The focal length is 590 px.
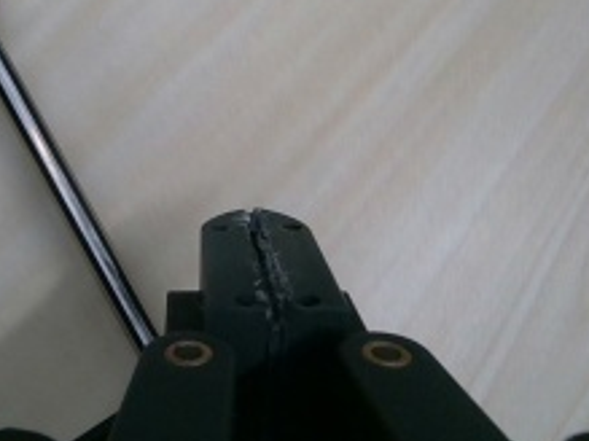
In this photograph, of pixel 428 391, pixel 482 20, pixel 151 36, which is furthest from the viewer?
pixel 482 20

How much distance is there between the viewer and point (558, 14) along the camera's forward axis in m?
0.184

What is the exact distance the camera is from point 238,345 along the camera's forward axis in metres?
0.078

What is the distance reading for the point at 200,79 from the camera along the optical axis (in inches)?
5.71

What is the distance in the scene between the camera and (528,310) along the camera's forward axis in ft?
0.518

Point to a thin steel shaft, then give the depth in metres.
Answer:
[47,165], 0.125 metres

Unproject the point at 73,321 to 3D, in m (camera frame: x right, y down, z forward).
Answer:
(-0.049, 0.022, 0.123)

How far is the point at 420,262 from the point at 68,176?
8.8 cm

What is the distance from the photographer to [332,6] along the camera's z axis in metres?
0.162

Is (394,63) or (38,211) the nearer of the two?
(38,211)

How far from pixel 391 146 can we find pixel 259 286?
3.29 inches

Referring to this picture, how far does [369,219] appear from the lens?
15.0cm

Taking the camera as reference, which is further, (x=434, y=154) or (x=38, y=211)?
(x=434, y=154)

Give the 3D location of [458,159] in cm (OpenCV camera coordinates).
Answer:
(4.2, -1.6, 16.2)

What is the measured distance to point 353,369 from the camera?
7.1 cm

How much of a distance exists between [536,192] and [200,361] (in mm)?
125

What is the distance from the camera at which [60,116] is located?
0.432 ft

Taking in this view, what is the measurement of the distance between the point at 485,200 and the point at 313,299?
93 mm
